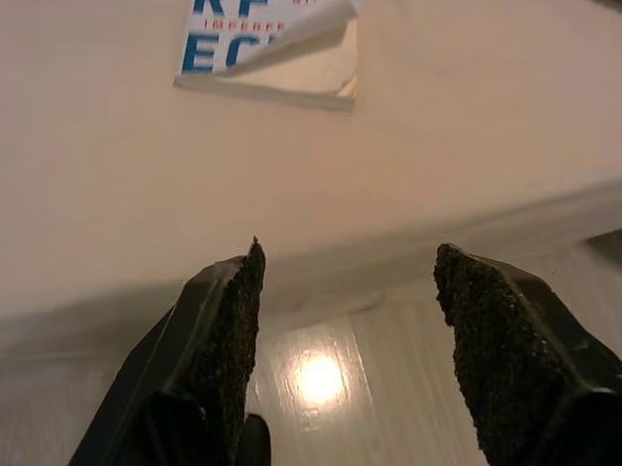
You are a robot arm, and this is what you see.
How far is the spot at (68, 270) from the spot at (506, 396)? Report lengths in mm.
216
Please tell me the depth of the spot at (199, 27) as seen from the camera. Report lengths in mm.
243
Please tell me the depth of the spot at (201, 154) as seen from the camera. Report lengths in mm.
233
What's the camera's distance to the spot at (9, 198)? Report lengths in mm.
212
